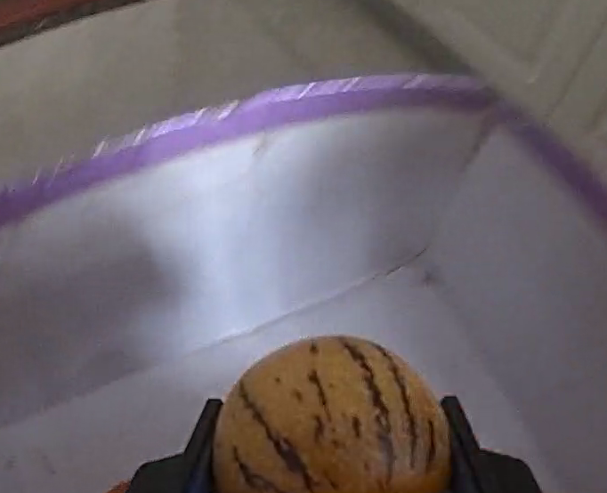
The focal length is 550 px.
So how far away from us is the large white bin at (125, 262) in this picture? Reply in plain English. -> From where the picture was taken, the large white bin at (125, 262) is about 172 mm away.
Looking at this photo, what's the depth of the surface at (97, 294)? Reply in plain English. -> In camera coordinates, the surface at (97, 294) has a depth of 174 mm.
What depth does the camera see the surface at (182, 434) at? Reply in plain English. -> In this image, the depth of the surface at (182, 434) is roughly 206 mm.
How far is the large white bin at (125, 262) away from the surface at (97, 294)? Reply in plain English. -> Straight-line distance, the large white bin at (125, 262) to the surface at (97, 294): 15 mm.
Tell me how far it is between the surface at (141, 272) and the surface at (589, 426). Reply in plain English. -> Straight-line distance, the surface at (141, 272) to the surface at (589, 426): 182 mm.
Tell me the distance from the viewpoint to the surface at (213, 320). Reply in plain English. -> The z-distance from the camera to the surface at (213, 320) is 221 mm.
